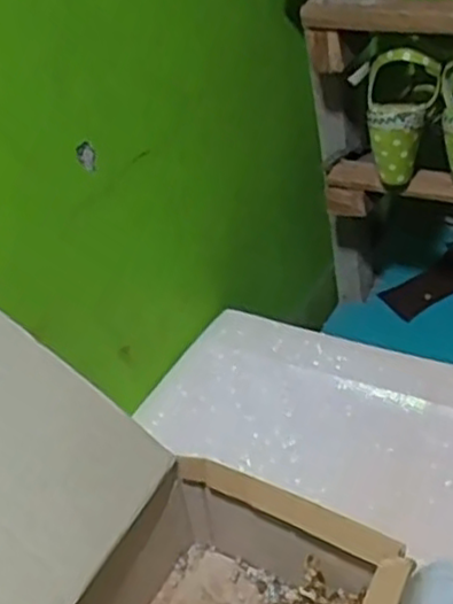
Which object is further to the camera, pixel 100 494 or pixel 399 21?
pixel 399 21

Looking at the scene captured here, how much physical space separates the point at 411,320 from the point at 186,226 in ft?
1.258

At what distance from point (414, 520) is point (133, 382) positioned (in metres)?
0.295

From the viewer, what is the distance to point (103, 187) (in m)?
0.722

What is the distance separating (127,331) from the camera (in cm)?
77.4

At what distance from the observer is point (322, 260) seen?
1.080m

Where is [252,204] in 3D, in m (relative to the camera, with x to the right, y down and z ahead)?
(0.032, -0.119, 0.975)

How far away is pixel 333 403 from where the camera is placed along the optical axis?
0.778m

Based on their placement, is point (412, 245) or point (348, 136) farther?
point (412, 245)

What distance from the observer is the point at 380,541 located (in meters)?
0.539

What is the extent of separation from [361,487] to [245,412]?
0.145 metres

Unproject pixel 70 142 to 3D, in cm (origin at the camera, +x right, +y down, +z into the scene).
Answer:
(-13.0, -13.3, 67.4)

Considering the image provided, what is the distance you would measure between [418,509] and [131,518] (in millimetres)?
251

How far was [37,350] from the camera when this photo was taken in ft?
2.003

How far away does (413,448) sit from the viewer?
723mm

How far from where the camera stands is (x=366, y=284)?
1.110 meters

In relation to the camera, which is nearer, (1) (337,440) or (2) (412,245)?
(1) (337,440)

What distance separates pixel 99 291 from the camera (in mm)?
729

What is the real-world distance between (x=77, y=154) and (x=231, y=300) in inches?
13.17

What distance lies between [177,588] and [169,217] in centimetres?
36.2

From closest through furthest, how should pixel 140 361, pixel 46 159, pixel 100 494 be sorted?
pixel 100 494 < pixel 46 159 < pixel 140 361

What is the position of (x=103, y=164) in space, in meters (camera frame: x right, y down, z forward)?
(-0.108, -0.122, 0.715)

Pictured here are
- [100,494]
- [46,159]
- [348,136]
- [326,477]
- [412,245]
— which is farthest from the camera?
[412,245]
